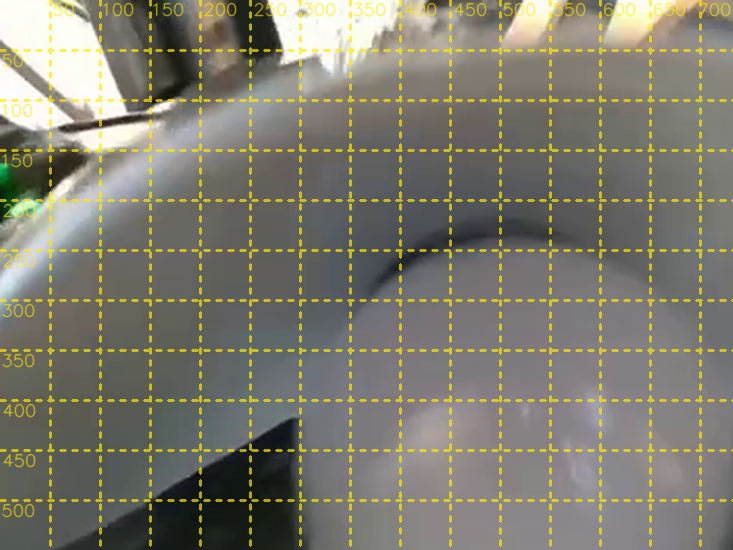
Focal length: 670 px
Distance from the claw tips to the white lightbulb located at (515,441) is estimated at 2 cm.
